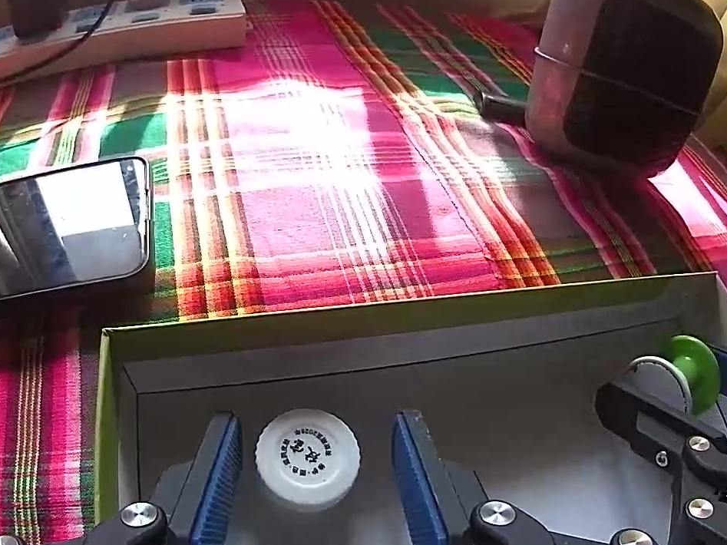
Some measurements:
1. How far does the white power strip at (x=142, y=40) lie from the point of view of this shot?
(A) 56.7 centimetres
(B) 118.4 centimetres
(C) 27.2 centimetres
(C)
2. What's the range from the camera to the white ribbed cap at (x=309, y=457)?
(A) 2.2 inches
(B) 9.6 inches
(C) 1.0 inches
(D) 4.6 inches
(D)
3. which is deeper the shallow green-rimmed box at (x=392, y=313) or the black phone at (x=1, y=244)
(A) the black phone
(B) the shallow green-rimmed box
(A)
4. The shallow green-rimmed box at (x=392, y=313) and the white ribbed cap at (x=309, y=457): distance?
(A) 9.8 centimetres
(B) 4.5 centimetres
(B)
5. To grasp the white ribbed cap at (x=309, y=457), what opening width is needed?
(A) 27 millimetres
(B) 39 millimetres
(A)
